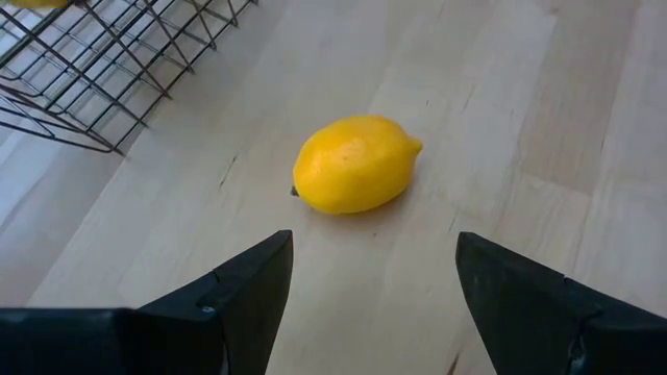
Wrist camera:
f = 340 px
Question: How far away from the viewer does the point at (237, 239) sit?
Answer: 20.6 centimeters

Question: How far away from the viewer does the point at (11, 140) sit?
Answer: 24.3 centimeters

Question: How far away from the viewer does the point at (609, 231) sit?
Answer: 18.5 centimeters

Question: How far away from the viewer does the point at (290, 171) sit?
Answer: 21.4 centimeters

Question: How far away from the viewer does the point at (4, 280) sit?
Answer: 21.4 centimeters

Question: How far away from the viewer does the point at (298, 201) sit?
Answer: 20.8 centimeters

